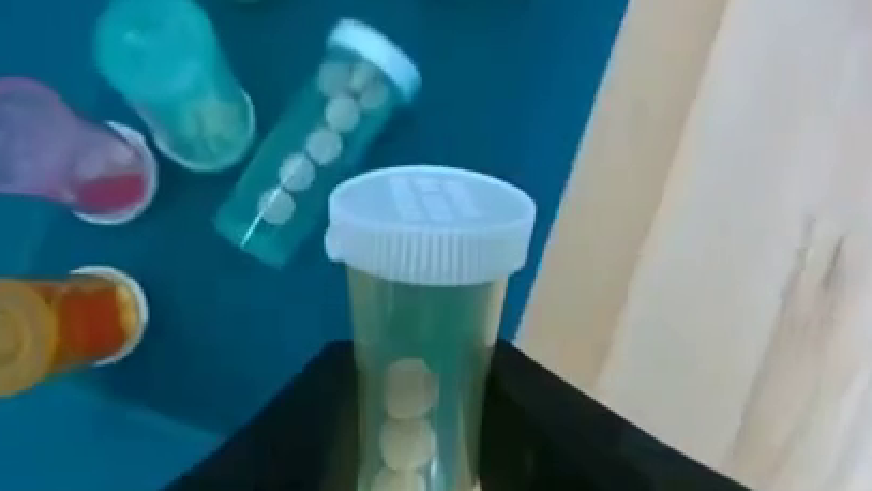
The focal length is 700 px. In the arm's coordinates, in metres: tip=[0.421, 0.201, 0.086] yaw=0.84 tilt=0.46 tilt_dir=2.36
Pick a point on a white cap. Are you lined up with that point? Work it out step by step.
White cap: at (431, 217)
Where the gripper would land: (422, 373)
Offset right in the image ≈ -0.002 m
Offset up in the image ≈ 0.021 m
Image right, in the arm's axes = (cos(yaw), sin(yaw)) = (cos(0.84), sin(0.84)) = (0.667, 0.745)
Image up, in the arm's axes = (-sin(yaw), cos(yaw)) = (-0.745, 0.667)
Move = offset right × image right + offset up × image up = -0.002 × (0.667, 0.745) + 0.021 × (-0.745, 0.667) = (-0.017, 0.013) m
New position = tip + move = (0.421, 0.201) + (-0.017, 0.013) = (0.404, 0.214) m
Distance to move = √((-0.017)² + 0.013²) = 0.021 m
Lined up (within 0.02 m)? 0.021 ≥ 0.02, so no
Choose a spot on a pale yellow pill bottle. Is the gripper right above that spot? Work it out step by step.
Pale yellow pill bottle: at (416, 393)
Where the gripper would land: (422, 373)
Offset right in the image ≈ -0.003 m
Offset up in the image ≈ -0.001 m
Image right, in the arm's axes = (cos(yaw), sin(yaw)) = (cos(0.84), sin(0.84)) = (0.667, 0.745)
Image up, in the arm's axes = (-sin(yaw), cos(yaw)) = (-0.745, 0.667)
Move = offset right × image right + offset up × image up = -0.003 × (0.667, 0.745) + (-0.001) × (-0.745, 0.667) = (-0.001, -0.003) m
New position = tip + move = (0.421, 0.201) + (-0.001, -0.003) = (0.420, 0.198) m
Distance to move = √((-0.001)² + (-0.003)²) = 0.003 m
Lined up (within 0.02 m)? 0.003 < 0.02, so yes
